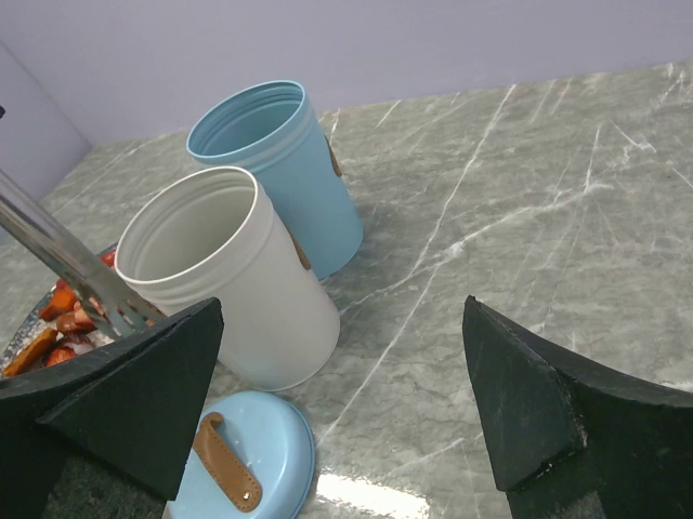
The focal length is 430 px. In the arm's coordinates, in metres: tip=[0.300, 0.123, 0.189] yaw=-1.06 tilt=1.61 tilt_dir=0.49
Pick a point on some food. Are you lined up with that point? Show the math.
Food: pixel (65, 308)
Going straight down, the gripper lands at: (438, 465)
Offset right in the picture ≈ -0.384 m
Offset up in the picture ≈ 0.184 m
Picture right, in the arm's axes = (cos(yaw), sin(yaw)) = (cos(-1.06), sin(-1.06)) = (0.489, -0.872)
Picture up, in the arm's axes = (-sin(yaw), cos(yaw)) = (0.872, 0.489)
Move = offset right * picture right + offset up * picture up = -0.384 * (0.489, -0.872) + 0.184 * (0.872, 0.489) = (-0.027, 0.425) m
New position = tip + move = (0.300, 0.123) + (-0.027, 0.425) = (0.273, 0.548) m
Distance to move = sqrt((-0.027)^2 + 0.425^2) = 0.426 m
Lined up (within 0.02 m)? 0.426 >= 0.02, so no
